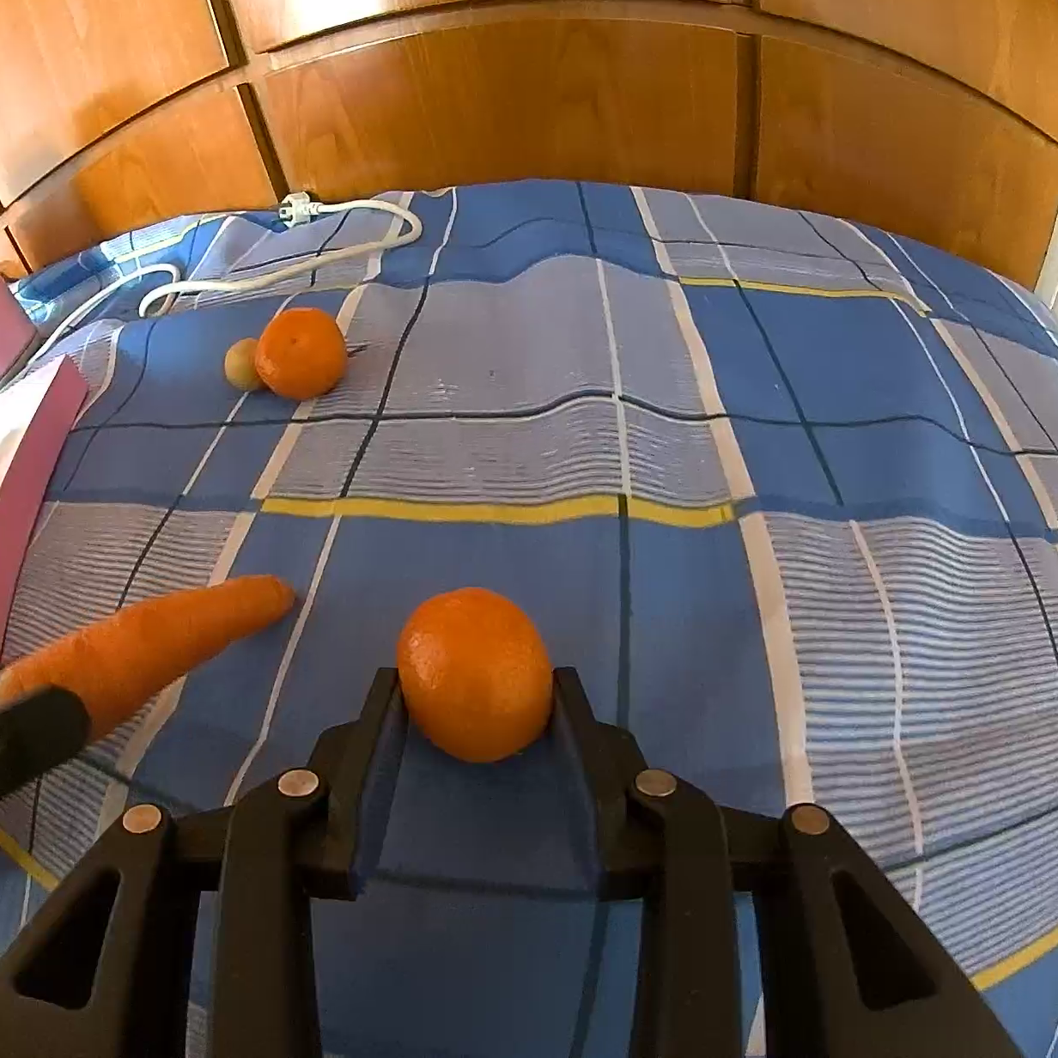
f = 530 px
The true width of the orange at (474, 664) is 0.03 m.
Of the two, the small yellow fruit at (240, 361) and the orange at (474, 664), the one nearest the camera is the orange.
